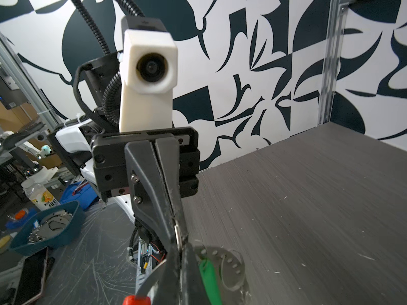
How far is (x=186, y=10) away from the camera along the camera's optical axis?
0.521m

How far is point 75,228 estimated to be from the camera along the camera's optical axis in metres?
0.567

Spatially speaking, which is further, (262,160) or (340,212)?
(262,160)

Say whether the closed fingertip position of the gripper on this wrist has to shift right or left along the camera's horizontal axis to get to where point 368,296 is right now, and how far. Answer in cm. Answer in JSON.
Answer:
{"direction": "right", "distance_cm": 30.4}

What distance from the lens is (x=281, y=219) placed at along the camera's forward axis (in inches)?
19.23

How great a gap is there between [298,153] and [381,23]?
0.400 meters

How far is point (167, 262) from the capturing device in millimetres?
76

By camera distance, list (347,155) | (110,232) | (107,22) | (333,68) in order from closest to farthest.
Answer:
(107,22) < (110,232) < (347,155) < (333,68)

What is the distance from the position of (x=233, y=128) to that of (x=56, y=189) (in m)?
1.078

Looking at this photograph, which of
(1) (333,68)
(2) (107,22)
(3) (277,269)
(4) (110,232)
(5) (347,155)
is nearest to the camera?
(3) (277,269)

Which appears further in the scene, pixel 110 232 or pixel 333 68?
pixel 333 68

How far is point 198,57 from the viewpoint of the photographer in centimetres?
59.1

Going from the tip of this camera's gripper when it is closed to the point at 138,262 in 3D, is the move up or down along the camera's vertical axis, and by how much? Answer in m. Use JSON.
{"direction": "down", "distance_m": 0.235}

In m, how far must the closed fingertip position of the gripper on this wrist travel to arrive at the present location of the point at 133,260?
0.480

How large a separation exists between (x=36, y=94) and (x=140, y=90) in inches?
24.05

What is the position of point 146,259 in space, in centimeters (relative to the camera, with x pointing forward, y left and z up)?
(43.7, 15.5, -26.9)

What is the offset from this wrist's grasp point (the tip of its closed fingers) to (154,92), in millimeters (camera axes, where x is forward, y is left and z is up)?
(35, 25, 94)

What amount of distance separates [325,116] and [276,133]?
21.0cm

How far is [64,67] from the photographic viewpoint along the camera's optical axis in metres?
0.483

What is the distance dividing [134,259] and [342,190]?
2.001ft

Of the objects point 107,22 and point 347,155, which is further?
point 347,155

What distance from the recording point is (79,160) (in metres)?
0.398

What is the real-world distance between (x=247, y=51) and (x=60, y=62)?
0.616 metres

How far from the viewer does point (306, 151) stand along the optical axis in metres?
0.681

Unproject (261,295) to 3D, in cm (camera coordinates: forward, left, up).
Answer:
(36.5, -11.5, -27.5)

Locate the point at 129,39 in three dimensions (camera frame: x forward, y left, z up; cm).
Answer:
(9.5, 4.4, 6.2)

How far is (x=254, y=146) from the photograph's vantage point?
832mm
